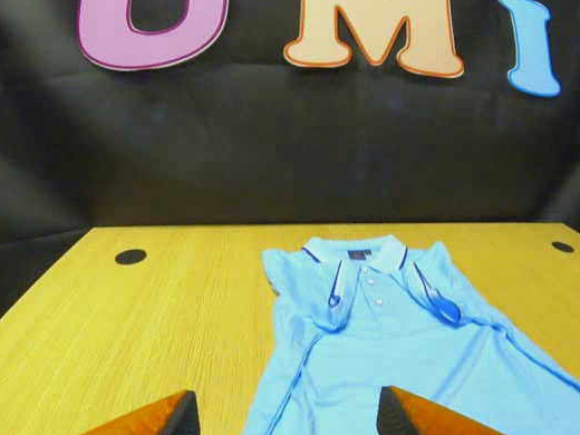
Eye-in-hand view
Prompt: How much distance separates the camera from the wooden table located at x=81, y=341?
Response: approx. 32.2 centimetres

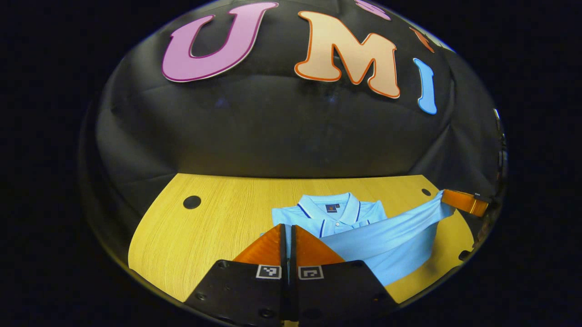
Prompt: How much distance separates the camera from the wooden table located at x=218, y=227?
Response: approx. 25.2 centimetres

